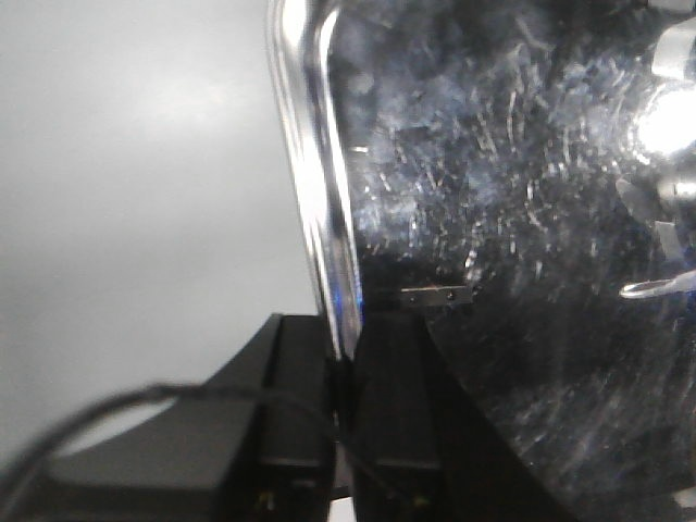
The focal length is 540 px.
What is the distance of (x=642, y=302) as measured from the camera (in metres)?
0.15

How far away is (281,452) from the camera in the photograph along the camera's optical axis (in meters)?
0.08

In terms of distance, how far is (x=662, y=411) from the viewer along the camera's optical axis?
0.559 feet

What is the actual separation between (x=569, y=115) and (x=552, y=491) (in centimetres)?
11.8

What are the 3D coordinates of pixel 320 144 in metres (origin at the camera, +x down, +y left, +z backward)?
(-0.020, 0.003, -0.116)

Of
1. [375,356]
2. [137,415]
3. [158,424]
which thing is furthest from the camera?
[137,415]

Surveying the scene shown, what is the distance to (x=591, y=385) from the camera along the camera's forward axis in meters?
0.16

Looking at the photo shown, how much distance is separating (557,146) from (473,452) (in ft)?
0.29

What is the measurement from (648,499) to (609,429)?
1.55 inches

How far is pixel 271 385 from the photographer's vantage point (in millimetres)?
91

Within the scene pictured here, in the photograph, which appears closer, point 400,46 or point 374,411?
point 374,411

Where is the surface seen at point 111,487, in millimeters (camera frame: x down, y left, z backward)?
(26, 23, -56)

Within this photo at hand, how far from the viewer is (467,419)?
0.08 metres

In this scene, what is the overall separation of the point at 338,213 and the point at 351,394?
0.04m

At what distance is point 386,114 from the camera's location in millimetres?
123

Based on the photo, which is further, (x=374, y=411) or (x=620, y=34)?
(x=620, y=34)

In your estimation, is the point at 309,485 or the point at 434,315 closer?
the point at 309,485

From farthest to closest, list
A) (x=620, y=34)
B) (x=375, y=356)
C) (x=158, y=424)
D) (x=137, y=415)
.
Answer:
(x=137, y=415), (x=620, y=34), (x=375, y=356), (x=158, y=424)

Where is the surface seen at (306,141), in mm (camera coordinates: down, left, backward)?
(-19, 6, -108)

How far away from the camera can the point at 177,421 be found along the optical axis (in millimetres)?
72

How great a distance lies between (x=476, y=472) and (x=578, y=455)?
11.5 centimetres

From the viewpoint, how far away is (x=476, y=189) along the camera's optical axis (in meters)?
0.13

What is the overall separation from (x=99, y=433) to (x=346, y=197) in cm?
30.0
